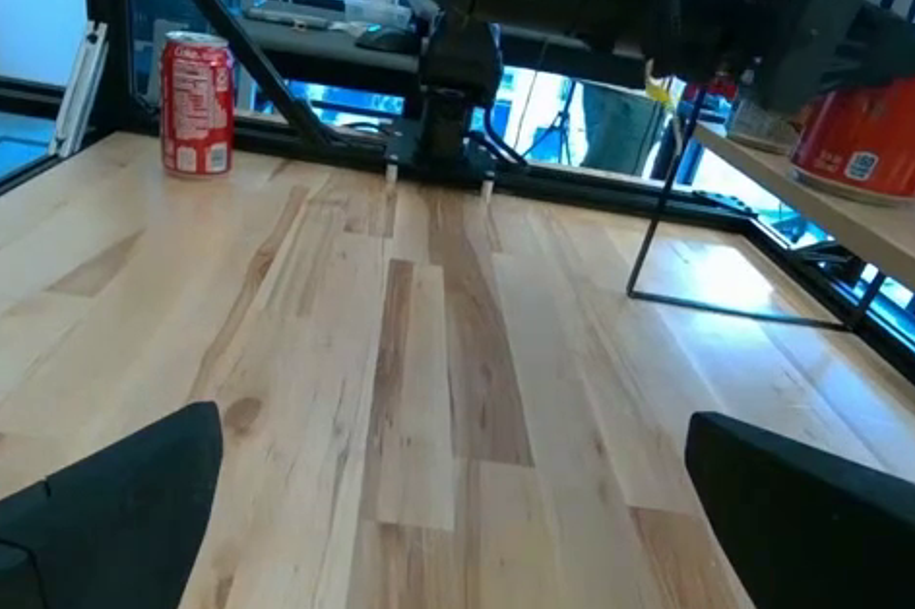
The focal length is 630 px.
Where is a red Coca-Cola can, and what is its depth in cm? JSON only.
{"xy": [196, 61], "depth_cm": 54.6}
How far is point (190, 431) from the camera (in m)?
0.093
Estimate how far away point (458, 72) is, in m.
0.647
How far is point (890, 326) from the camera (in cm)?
52.4
